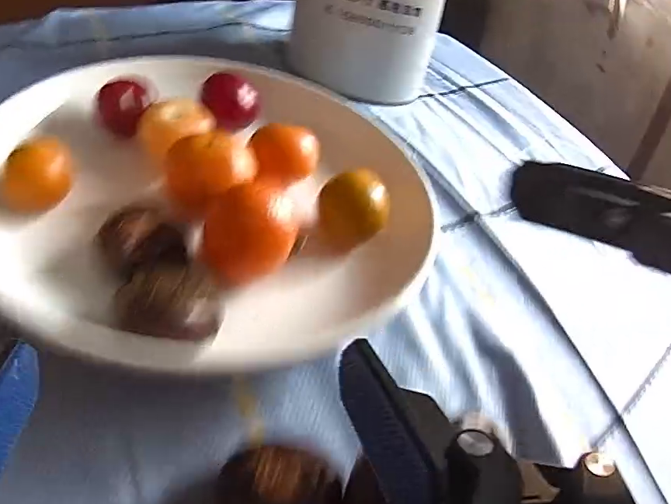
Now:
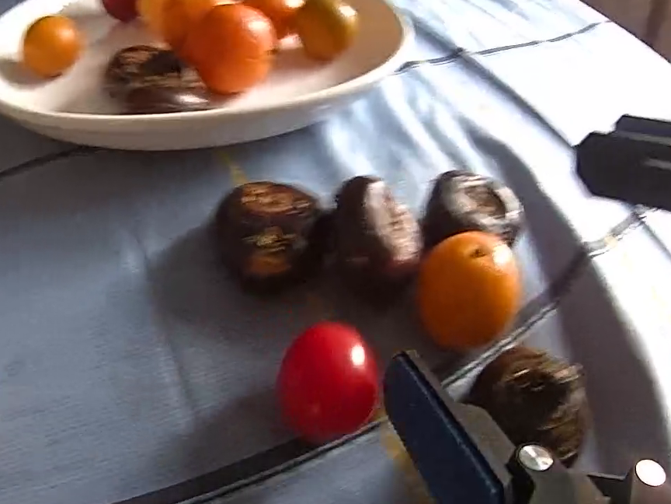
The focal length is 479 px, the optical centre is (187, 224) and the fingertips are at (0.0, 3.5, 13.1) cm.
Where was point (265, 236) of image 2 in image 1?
out of view
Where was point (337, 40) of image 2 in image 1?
[362, 227]
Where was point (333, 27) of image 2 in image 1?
[360, 213]
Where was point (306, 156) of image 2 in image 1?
[323, 393]
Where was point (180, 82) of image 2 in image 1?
[186, 282]
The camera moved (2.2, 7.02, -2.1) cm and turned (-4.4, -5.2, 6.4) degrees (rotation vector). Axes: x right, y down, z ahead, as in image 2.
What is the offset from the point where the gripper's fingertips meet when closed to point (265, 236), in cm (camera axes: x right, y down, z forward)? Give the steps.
Match in image 1: out of view, so can't triangulate
Depth ≈ 14.9 cm
Right of the camera = (x - centre x) · depth / focal length = (265 - 187) · 14.9 / 479 = 2.4 cm
Down from the camera = (y - centre y) · depth / focal length = (236 - 224) · 14.9 / 479 = 0.4 cm
Offset = (right, down, depth) - fingertips = (2.4, 0.4, 14.9) - (0.0, 3.5, 13.1) = (2.4, -3.1, 1.8) cm
If I closed now, would that point be between the fingertips? no
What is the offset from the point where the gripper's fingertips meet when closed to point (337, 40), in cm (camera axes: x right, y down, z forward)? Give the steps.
Match in image 1: (362, 227)
Lens distortion: too large to triangulate
Depth ≈ 23.9 cm
Right of the camera ≈ 8.2 cm
Down from the camera ≈ -10.0 cm
Offset = (right, down, depth) - fingertips = (8.2, -10.0, 23.9) - (0.0, 3.5, 13.1) = (8.2, -13.5, 10.8) cm
If I closed now, would that point be between the fingertips? no
